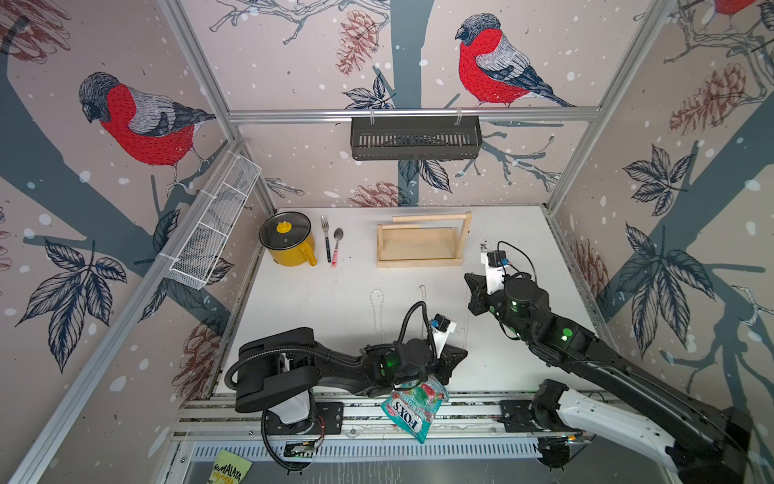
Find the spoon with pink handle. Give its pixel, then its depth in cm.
(338, 233), 113.0 cm
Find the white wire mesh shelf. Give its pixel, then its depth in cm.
(193, 267), 73.3 cm
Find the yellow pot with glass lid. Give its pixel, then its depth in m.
(290, 238), 0.976 m
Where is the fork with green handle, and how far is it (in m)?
(324, 219), 1.178 m
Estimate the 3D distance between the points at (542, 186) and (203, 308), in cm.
128.0
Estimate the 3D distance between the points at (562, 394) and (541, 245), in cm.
58.8
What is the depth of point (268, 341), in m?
0.478
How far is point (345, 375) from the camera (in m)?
0.522
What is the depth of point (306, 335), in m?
0.482
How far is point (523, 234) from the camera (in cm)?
114.2
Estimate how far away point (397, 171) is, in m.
1.150
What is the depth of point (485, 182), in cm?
119.0
